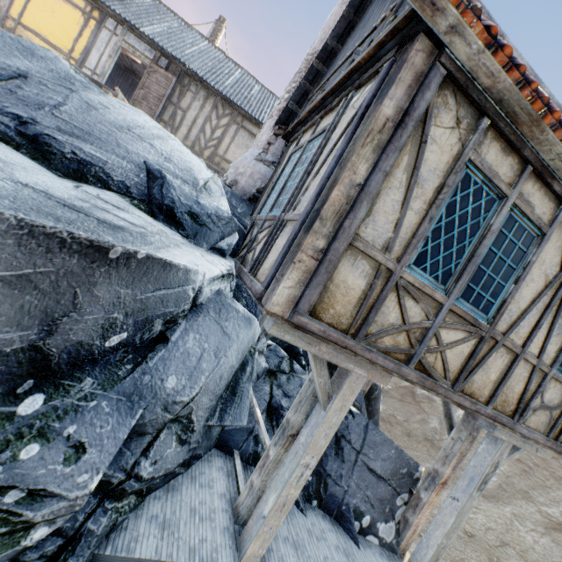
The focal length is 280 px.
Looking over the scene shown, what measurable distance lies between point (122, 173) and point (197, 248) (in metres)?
1.33

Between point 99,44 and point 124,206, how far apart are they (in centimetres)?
1317

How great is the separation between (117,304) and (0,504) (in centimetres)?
162

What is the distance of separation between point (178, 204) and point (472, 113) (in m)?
3.65

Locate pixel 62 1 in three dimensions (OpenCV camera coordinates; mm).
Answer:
(-8378, -10738, 10789)

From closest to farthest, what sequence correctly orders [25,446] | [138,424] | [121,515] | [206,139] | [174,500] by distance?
[25,446] → [138,424] → [121,515] → [174,500] → [206,139]

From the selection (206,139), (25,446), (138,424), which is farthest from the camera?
(206,139)

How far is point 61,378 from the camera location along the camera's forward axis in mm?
2502

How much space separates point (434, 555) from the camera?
462cm

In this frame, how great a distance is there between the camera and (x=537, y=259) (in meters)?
3.65

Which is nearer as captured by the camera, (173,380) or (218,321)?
(173,380)

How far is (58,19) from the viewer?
35.6ft

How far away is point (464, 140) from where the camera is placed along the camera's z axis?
9.77 ft

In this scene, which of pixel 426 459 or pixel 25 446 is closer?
pixel 25 446

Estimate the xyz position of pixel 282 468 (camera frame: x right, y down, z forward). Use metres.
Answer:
(0.02, 2.44, 3.66)

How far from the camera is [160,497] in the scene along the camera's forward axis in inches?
148

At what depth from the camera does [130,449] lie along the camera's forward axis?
290 cm

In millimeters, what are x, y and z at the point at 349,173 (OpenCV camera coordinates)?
(670, -1045, 2730)

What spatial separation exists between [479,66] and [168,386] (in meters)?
4.43

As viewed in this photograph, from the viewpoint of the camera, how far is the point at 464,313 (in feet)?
11.4

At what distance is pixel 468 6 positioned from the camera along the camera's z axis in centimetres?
224

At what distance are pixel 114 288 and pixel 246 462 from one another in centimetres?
438

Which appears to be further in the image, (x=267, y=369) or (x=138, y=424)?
(x=267, y=369)
